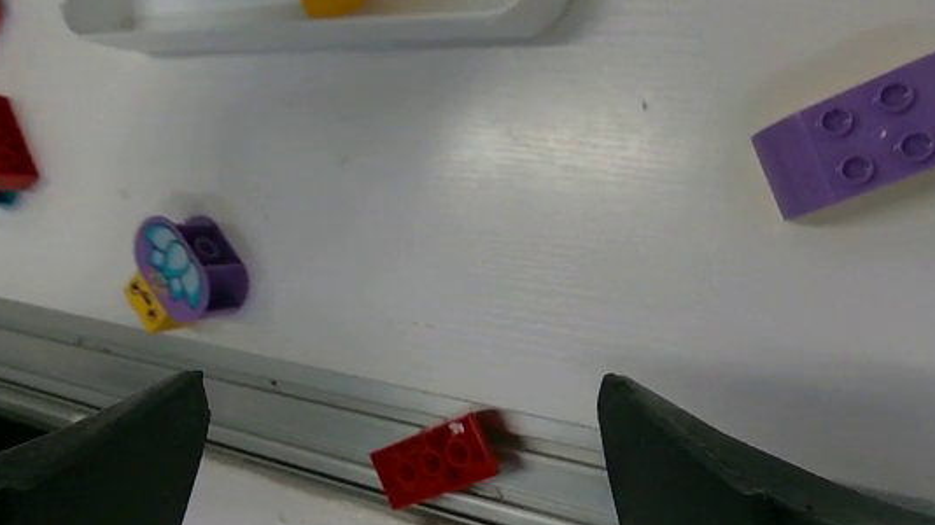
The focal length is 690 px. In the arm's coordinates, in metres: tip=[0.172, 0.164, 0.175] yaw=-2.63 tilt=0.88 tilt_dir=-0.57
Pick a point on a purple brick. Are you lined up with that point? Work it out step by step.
Purple brick: pixel (867, 130)
Spot straight below the gripper: (608, 309)
Gap right in the picture: about 0.088 m
Gap up in the picture: about 0.064 m
Picture right, in the arm's axes = (cos(yaw), sin(yaw)) = (cos(-2.63), sin(-2.63)) = (-0.872, -0.490)
Picture up, in the arm's axes = (-sin(yaw), cos(yaw)) = (0.490, -0.872)
Move = gap right * picture right + gap up * picture up = 0.088 * (-0.872, -0.490) + 0.064 * (0.490, -0.872) = (-0.045, -0.099) m
Goal = tip + move = (0.172, 0.164) + (-0.045, -0.099) = (0.127, 0.065) m
Distance to move = sqrt((-0.045)^2 + (-0.099)^2) = 0.109 m
Lined up (within 0.02 m)? 0.109 >= 0.02, so no
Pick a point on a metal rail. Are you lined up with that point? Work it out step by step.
Metal rail: pixel (291, 415)
Spot straight below the gripper: (608, 309)
Gap right in the picture: about -0.179 m
Gap up in the picture: about -0.073 m
Picture right, in the arm's axes = (cos(yaw), sin(yaw)) = (cos(-2.63), sin(-2.63)) = (-0.872, -0.490)
Picture up, in the arm's axes = (-sin(yaw), cos(yaw)) = (0.490, -0.872)
Move = gap right * picture right + gap up * picture up = -0.179 * (-0.872, -0.490) + (-0.073) * (0.490, -0.872) = (0.120, 0.151) m
Goal = tip + move = (0.172, 0.164) + (0.120, 0.151) = (0.292, 0.315) m
Distance to move = sqrt(0.120^2 + 0.151^2) = 0.193 m
Lined up (within 0.02 m)? 0.193 >= 0.02, so no
